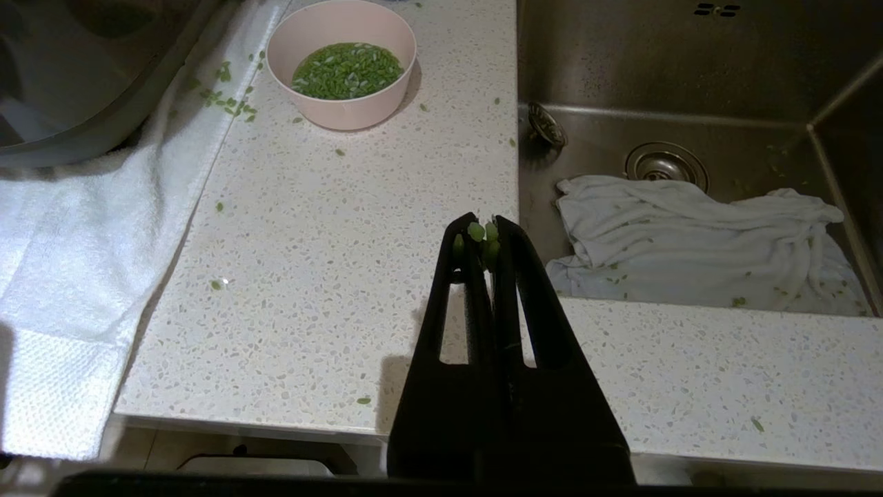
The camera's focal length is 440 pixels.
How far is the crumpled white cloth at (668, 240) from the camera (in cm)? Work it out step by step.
True size ≈ 39.9 cm
Edges: (567, 234), (844, 253)
Size in pixels = √((844 - 567)² + (253 - 234)²) = 278 px
Distance from the camera = focal length · true size / size in pixels = 440 · 39.9 / 278 = 63.2 cm
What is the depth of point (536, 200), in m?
0.630
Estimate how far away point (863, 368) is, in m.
0.297
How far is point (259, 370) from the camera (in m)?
0.303
